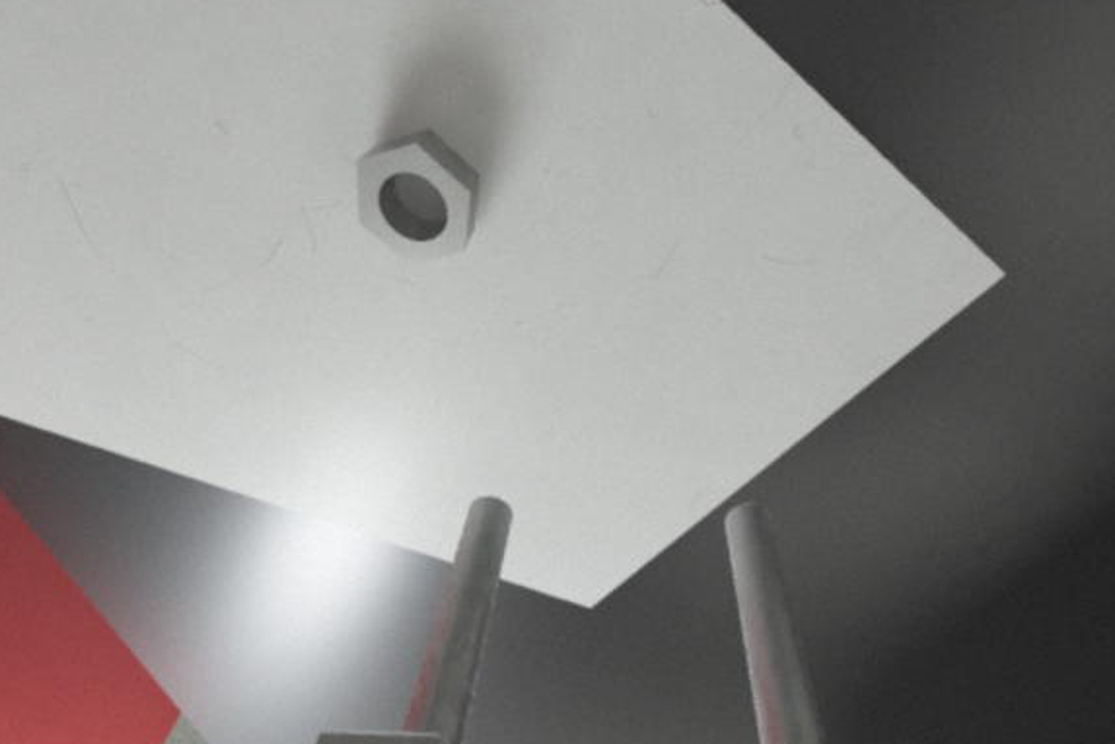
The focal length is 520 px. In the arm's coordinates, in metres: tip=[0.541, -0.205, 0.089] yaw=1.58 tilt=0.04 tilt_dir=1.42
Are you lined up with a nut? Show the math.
Nut: at (397, 217)
Going straight down, the gripper lands at: (613, 304)
Offset right in the image ≈ -0.084 m
Offset up in the image ≈ 0.044 m
Image right, in the arm's axes = (cos(yaw), sin(yaw)) = (cos(1.58), sin(1.58)) = (-0.009, 1.000)
Image up, in the arm's axes = (-sin(yaw), cos(yaw)) = (-1.000, -0.009)
Move = offset right * image right + offset up * image up = -0.084 * (-0.009, 1.000) + 0.044 * (-1.000, -0.009) = (-0.043, -0.084) m
Target = tip + move = (0.541, -0.205) + (-0.043, -0.084) = (0.498, -0.289) m
Distance to move = sqrt((-0.043)^2 + (-0.084)^2) = 0.094 m
Lined up (within 0.02 m)? 0.094 >= 0.02, so no
